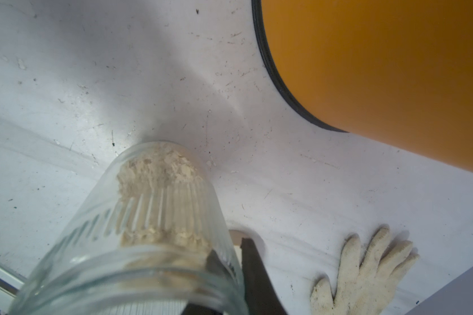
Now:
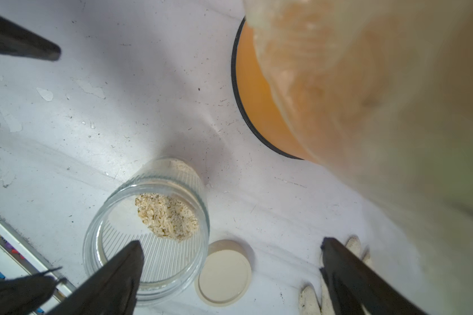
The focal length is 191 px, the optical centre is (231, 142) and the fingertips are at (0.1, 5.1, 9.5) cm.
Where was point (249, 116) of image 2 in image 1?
[274, 61]
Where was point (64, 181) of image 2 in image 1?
out of view
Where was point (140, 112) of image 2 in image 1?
[100, 46]
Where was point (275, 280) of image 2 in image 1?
[286, 272]
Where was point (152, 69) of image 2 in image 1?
out of view
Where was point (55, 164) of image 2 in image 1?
out of view
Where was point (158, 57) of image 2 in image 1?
out of view
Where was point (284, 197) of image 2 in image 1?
[310, 179]
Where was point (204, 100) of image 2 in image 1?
[205, 31]
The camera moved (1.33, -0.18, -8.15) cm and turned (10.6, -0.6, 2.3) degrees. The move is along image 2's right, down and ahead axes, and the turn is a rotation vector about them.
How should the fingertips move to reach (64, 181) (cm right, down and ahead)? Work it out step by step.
Same point in image 1: out of view, so can't triangulate
Depth by eye ≈ 23.0 cm
Right of the camera ≈ -20.2 cm
Down from the camera ≈ 4.4 cm
From the fingertips = (right, down, depth) - fingertips = (-20.2, 4.4, 23.0) - (0.1, 5.1, 9.5) = (-20.3, -0.7, 13.5) cm
Would the fingertips close on that exact spot? no
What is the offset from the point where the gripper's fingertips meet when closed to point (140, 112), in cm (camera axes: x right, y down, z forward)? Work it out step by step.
Same point in image 1: (100, 46)
Lens distortion: small
Corrected for the turn = (100, 46) rotated by (-10.6, 0.6, -2.3) degrees = (109, 92)
Parallax in x = 109 - 140 = -31 px
Pixels from centre = 109 - 231 = -122 px
Depth = (focal length · move right - pixels from centre · move ahead) / parallax = (191 · 1.33 - (-122) · (-8.15)) / (-31) = (254.03 - 994.3) / (-31) = -740.27 / (-31) = 23.9 cm
Right of the camera ≈ -11.5 cm
Down from the camera ≈ -3.5 cm
From the fingertips = (right, down, depth) - fingertips = (-11.5, -3.5, 23.9) - (0.1, 5.1, 9.5) = (-11.6, -8.6, 14.4) cm
Would the fingertips close on that exact spot? no
